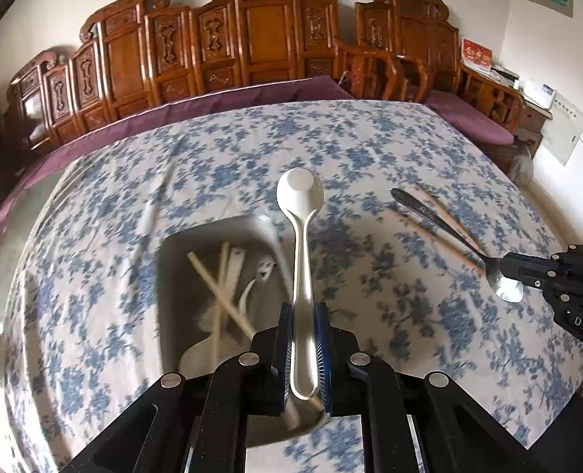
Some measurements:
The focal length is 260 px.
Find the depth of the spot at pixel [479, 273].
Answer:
The depth is 26.5 cm.
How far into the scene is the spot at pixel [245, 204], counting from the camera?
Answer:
About 34.9 cm from the camera.
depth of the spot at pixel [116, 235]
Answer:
That's 32.1 cm.
